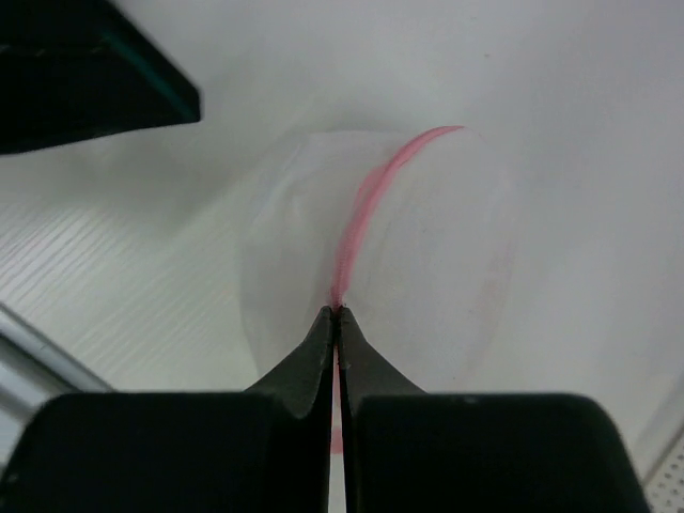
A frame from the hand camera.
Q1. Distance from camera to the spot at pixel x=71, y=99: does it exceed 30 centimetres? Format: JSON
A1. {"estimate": false}

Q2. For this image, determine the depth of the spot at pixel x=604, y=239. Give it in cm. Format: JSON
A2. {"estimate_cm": 36.4}

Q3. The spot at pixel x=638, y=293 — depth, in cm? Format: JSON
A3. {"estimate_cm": 38.0}

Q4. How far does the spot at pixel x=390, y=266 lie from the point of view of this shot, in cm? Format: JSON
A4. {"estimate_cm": 29.5}

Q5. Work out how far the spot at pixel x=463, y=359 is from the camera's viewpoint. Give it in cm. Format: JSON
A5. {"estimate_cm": 31.7}

